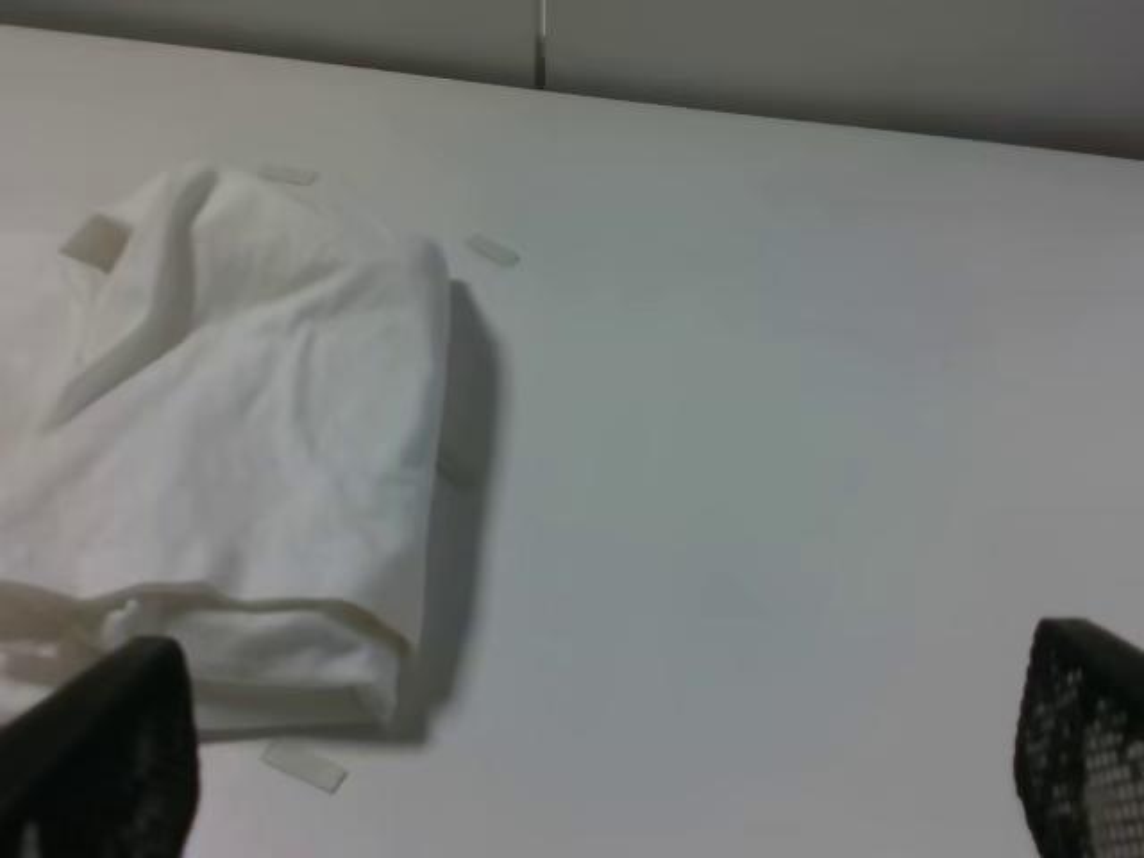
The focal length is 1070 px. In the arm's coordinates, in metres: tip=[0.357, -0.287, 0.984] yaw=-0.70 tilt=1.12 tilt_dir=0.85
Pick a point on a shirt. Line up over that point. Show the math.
Shirt: pixel (235, 412)
Going straight down, the gripper lands: below the picture
Error right in the picture ≈ -0.119 m
Error up in the picture ≈ 0.211 m
Picture right, in the arm's axes = (cos(yaw), sin(yaw)) = (cos(-0.70), sin(-0.70)) = (0.765, -0.644)
Picture up, in the arm's axes = (-sin(yaw), cos(yaw)) = (0.644, 0.765)
Move = error right * picture right + error up * picture up = -0.119 * (0.765, -0.644) + 0.211 * (0.644, 0.765) = (0.045, 0.238) m
New position = tip + move = (0.357, -0.287) + (0.045, 0.238) = (0.402, -0.049) m
Distance to move = sqrt(0.045^2 + 0.238^2) = 0.242 m
Lined up before the move (within 0.02 m)? 0.242 >= 0.02, so no
